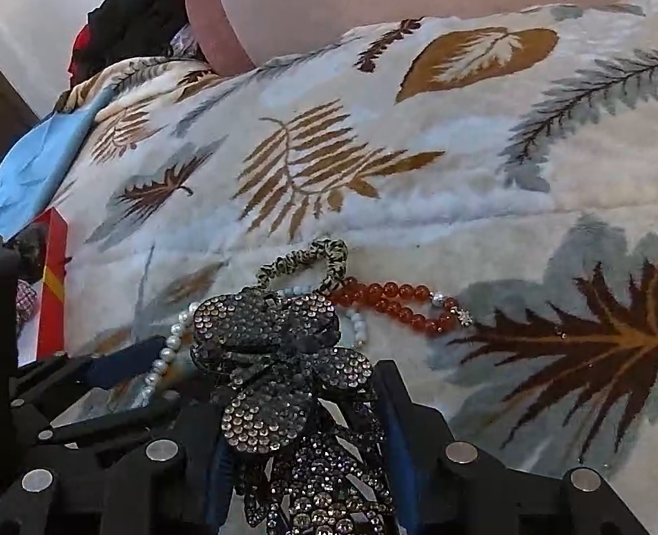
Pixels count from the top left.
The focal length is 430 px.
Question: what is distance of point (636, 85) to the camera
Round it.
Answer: 22 centimeters from the camera.

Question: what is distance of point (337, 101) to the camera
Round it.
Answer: 35 centimeters from the camera.

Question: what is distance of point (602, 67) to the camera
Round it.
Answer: 25 centimeters from the camera.

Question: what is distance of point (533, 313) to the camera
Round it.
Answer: 18 centimeters from the camera.

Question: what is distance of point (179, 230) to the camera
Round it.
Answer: 31 centimeters from the camera.

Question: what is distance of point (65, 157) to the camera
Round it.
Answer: 55 centimeters from the camera.

